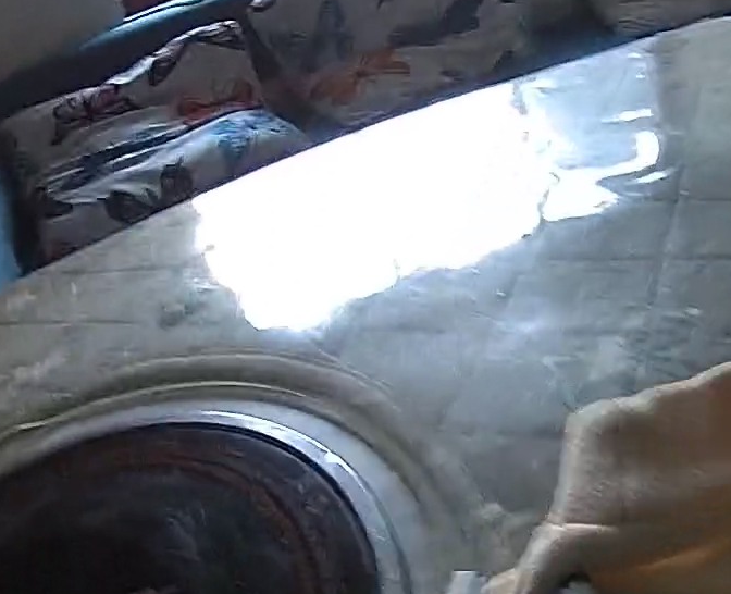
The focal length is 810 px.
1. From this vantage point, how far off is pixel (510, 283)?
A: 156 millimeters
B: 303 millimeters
B
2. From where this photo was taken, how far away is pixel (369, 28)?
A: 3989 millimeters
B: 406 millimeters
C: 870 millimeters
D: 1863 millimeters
D
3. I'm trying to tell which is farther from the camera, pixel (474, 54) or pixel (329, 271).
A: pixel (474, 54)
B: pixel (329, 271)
A
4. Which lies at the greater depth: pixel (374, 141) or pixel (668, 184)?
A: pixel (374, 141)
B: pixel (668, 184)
A
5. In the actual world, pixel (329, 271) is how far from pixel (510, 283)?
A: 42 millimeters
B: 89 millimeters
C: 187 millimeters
B
